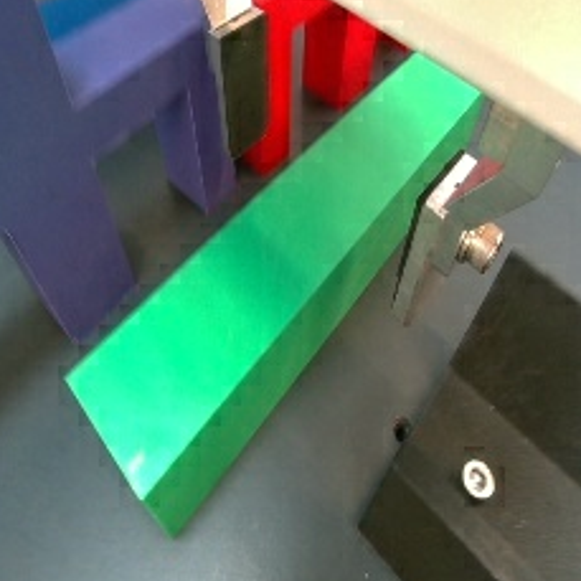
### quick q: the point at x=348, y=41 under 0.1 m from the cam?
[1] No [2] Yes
1

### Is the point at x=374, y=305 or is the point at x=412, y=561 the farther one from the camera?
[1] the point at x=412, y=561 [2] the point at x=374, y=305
2

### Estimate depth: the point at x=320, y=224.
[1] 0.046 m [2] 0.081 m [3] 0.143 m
3

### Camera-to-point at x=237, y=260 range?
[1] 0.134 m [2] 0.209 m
1

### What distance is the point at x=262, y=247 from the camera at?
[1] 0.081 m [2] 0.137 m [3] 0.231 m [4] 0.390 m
2

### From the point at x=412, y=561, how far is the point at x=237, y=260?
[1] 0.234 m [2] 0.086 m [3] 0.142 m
2

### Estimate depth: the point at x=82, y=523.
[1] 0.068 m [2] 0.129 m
2

